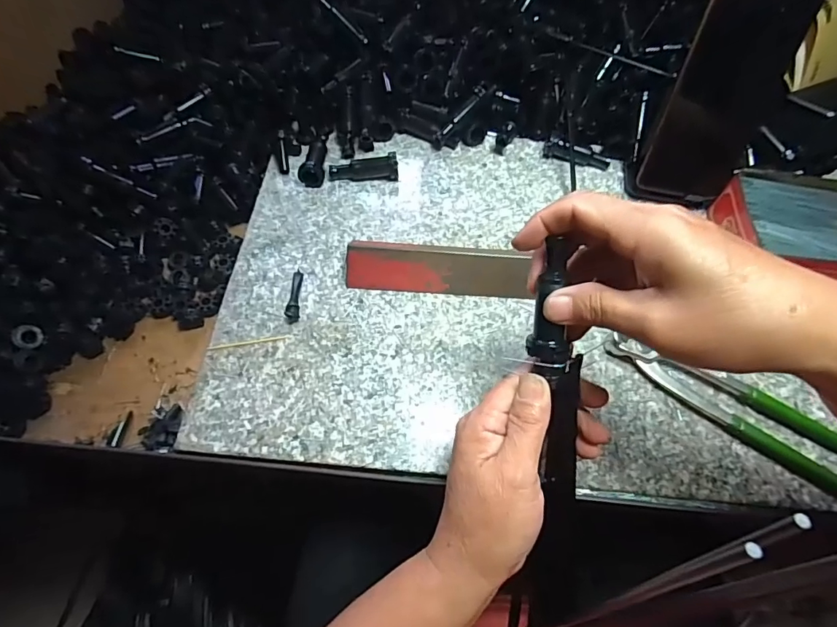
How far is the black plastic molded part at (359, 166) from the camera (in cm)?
44.2
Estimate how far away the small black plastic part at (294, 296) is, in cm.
38.4
